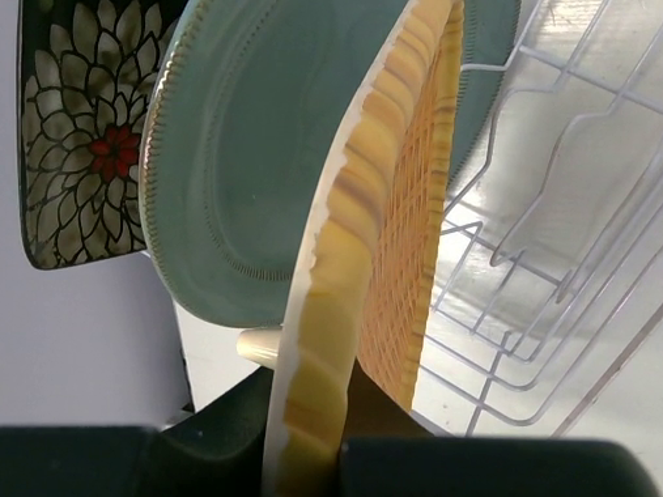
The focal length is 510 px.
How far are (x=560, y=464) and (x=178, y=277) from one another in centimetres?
18.9

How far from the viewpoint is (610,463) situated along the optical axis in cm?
3.2

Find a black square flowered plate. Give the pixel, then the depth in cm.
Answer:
[85, 139], 24.3 cm

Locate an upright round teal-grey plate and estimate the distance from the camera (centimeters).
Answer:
(276, 127), 21.1 centimeters

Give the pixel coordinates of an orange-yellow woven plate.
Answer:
(395, 217)

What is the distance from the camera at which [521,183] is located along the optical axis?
32.5cm

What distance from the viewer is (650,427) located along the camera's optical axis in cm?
33.4

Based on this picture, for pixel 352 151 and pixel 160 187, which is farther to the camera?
pixel 160 187

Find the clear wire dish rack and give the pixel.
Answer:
[576,217]

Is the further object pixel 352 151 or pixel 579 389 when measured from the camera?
pixel 579 389

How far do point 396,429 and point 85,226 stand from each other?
0.760ft

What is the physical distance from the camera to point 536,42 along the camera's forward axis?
296 millimetres

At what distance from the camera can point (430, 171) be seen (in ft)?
0.70

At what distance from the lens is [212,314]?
23.1cm

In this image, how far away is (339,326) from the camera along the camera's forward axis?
0.260ft

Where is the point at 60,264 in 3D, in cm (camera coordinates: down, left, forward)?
(0.8, 13.1, 24.8)

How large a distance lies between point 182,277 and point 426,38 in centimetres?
13.4

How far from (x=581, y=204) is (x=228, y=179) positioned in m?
0.22

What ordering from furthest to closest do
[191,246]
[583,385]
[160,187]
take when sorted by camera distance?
[583,385] → [191,246] → [160,187]

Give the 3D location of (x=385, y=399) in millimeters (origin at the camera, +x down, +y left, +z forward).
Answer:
(27, -10, 90)

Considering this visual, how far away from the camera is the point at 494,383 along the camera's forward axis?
0.38 m
